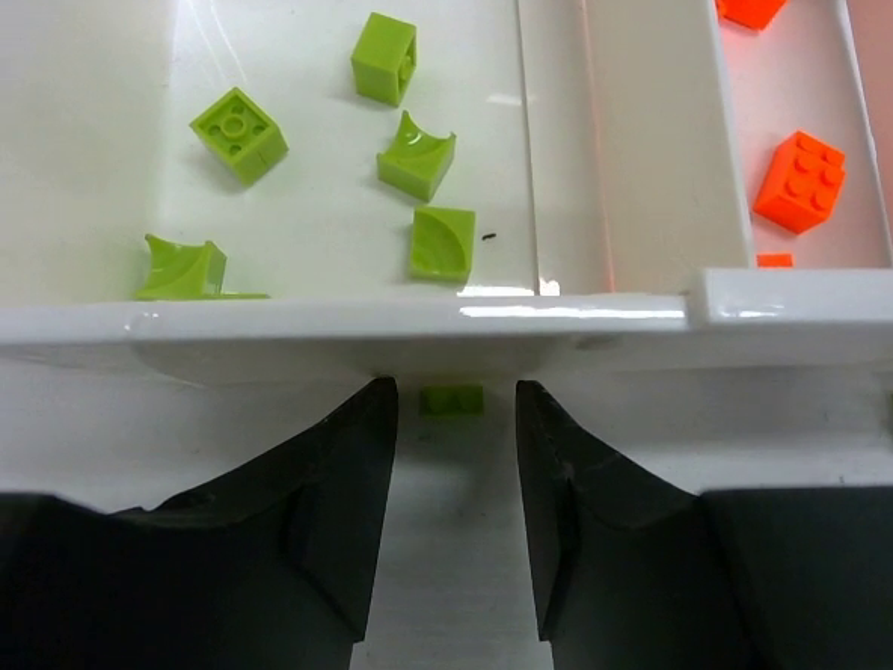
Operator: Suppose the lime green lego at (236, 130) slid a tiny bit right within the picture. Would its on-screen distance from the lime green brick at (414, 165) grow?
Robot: No.
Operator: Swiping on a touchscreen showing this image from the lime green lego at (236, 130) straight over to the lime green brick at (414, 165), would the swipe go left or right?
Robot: Right.
